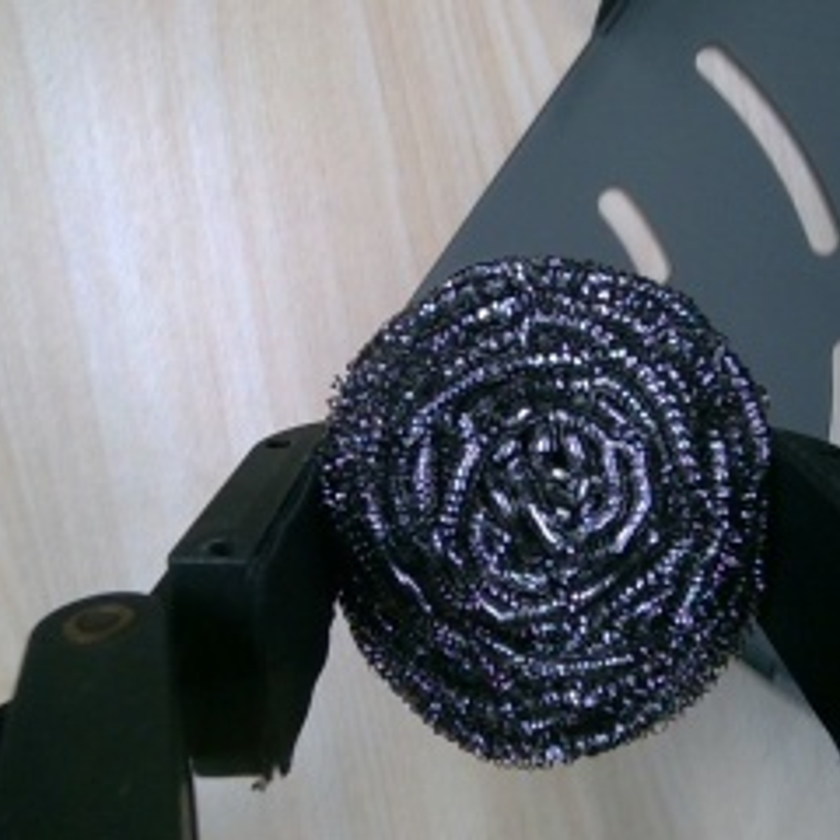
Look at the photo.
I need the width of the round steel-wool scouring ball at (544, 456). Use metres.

0.046

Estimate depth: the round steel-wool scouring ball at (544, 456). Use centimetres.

7.5

